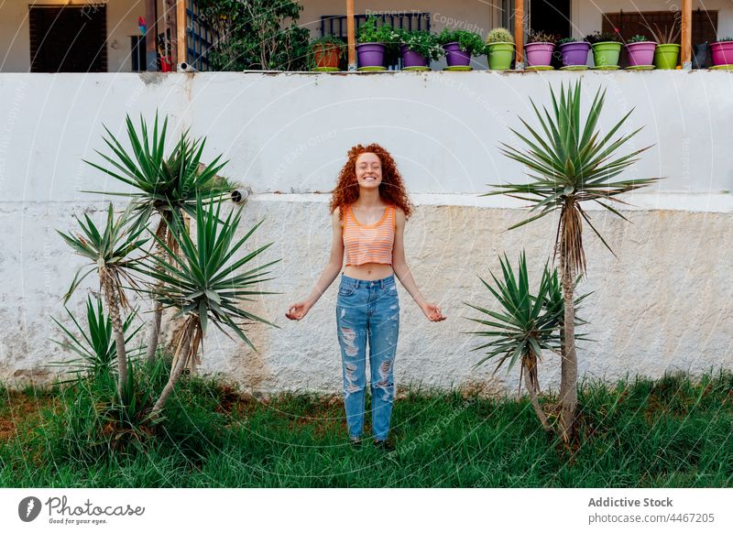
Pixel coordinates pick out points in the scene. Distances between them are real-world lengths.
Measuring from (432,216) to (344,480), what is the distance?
2229mm

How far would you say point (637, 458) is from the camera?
4.50 meters

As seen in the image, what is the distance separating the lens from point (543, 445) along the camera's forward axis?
4.54 m

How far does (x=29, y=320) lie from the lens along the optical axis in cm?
607

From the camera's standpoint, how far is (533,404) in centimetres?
443

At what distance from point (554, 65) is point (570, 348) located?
11.8ft

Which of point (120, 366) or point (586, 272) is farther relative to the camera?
point (586, 272)

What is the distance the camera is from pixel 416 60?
6.71m

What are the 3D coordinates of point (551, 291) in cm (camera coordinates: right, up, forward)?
(106, -14, 448)

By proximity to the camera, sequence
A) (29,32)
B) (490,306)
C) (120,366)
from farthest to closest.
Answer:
(29,32) > (490,306) > (120,366)

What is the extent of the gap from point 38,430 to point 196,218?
5.36 ft

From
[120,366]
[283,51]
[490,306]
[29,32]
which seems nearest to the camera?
[120,366]

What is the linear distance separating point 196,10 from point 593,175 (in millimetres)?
4765

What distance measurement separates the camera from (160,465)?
4266 mm

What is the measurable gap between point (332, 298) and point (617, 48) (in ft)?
11.0

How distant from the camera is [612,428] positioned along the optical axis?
4664mm

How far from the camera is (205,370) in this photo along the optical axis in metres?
5.68

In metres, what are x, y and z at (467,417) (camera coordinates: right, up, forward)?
(0.66, -0.99, 5.14)

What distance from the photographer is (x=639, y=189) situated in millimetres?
6219

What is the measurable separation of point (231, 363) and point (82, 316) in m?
1.32

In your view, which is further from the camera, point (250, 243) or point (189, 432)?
point (250, 243)

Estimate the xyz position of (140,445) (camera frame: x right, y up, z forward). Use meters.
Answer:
(-1.24, -0.99, 4.32)
